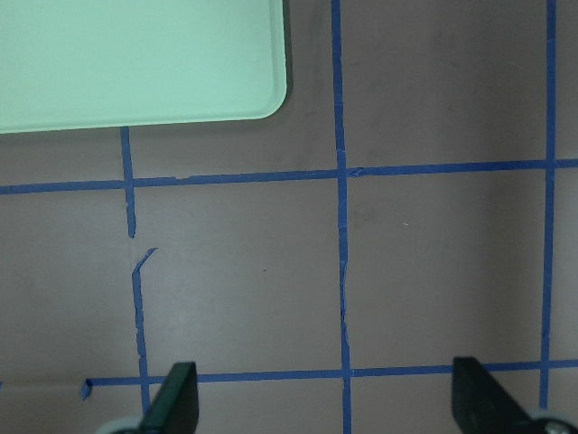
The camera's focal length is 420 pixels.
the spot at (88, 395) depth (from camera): 0.521 m
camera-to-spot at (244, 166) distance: 0.484 m
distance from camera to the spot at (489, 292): 0.500 m
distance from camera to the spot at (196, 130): 0.479 m
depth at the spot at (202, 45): 0.465 m
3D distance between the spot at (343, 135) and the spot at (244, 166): 0.119 m
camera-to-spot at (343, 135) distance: 0.478 m
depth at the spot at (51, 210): 0.492 m
